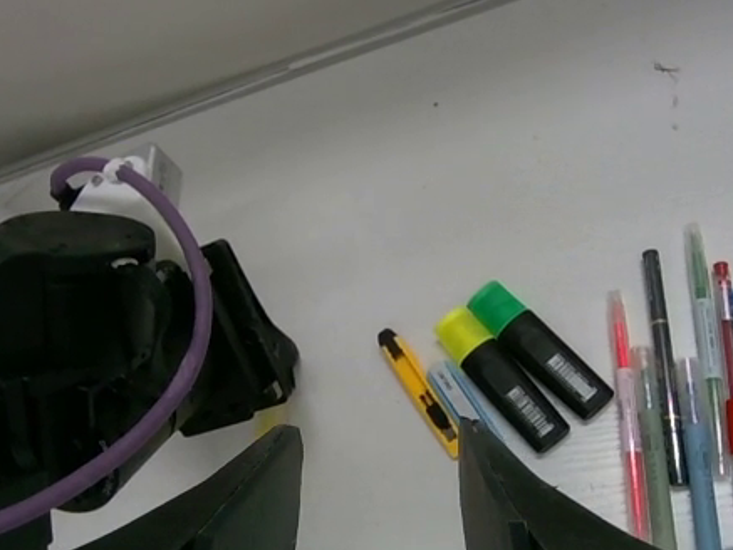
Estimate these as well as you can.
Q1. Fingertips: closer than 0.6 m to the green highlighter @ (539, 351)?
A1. Yep

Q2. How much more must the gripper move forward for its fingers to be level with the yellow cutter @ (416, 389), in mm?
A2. Roughly 168 mm

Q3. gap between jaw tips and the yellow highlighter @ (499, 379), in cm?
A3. Roughly 24.7 cm

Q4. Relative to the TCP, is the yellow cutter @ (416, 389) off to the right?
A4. Yep

